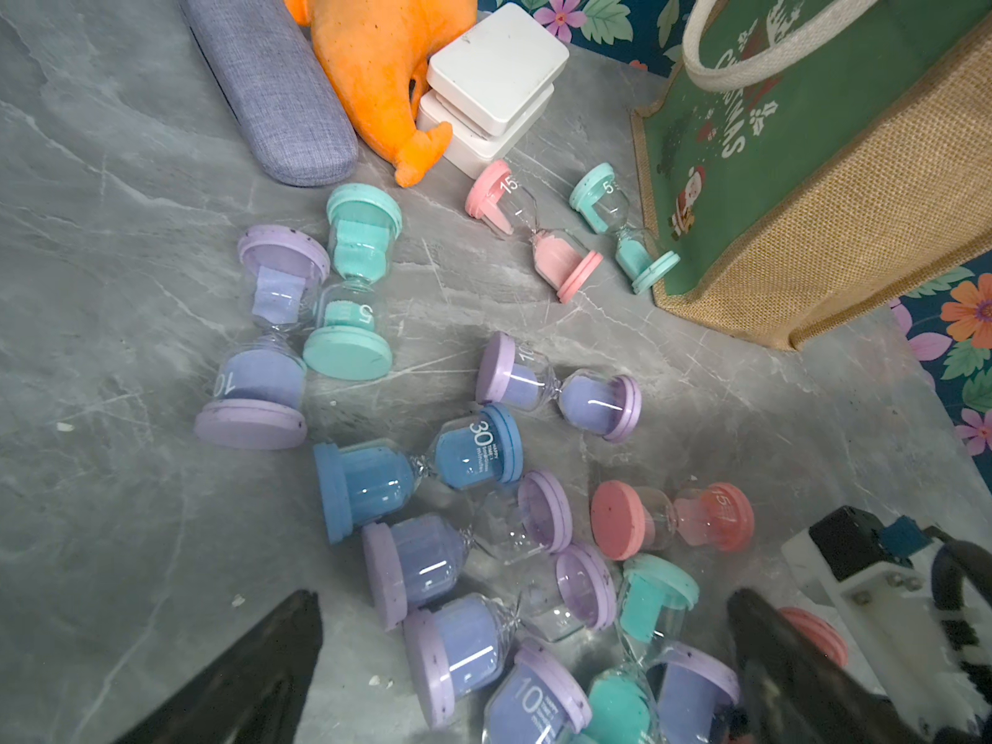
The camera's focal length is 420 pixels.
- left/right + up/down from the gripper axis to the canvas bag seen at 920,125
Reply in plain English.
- The gripper should go 0.217 m right and 0.099 m up.
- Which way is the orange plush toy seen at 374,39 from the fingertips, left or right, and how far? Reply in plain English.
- I'd say 0.101 m left.
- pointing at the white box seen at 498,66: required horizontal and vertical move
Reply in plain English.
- About 0.024 m left and 0.141 m up.
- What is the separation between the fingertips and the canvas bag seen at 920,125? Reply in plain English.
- 0.313 m.
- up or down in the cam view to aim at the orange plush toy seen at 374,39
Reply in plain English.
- Needs to go up.
